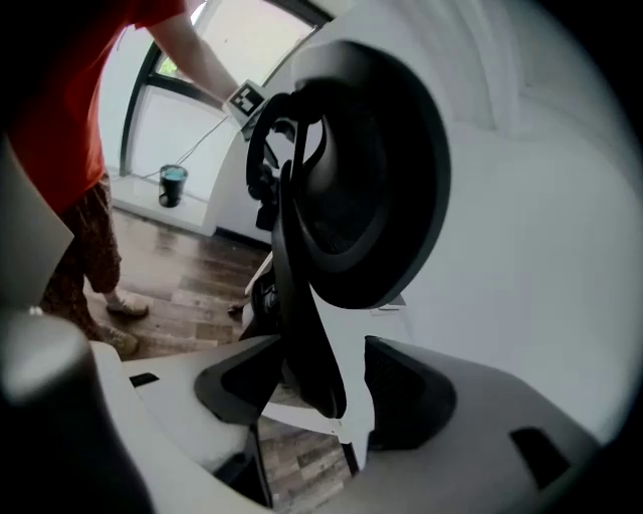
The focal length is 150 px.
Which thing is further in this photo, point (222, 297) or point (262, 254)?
point (262, 254)

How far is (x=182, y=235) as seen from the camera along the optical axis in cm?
94.6

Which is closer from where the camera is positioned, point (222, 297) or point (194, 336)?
point (194, 336)

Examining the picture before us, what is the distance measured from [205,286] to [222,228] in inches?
20.32

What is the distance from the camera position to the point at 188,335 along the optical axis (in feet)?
2.109

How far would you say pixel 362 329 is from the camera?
0.483 meters

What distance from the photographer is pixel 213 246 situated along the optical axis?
1.100 m

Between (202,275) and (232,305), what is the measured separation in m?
0.311

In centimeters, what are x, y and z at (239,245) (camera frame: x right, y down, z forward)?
(-75.2, -10.4, 128.6)

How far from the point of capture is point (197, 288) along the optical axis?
842 mm

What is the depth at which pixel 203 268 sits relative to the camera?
947 mm

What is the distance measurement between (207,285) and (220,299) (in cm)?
13.7

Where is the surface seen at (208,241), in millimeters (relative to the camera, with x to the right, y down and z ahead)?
(-944, -128, 1089)

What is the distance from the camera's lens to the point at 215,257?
1064 mm

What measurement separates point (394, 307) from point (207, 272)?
1.215 metres

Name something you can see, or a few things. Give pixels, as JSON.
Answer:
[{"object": "black frame bar", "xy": [307, 322]}]

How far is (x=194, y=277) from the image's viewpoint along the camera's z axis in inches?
34.02
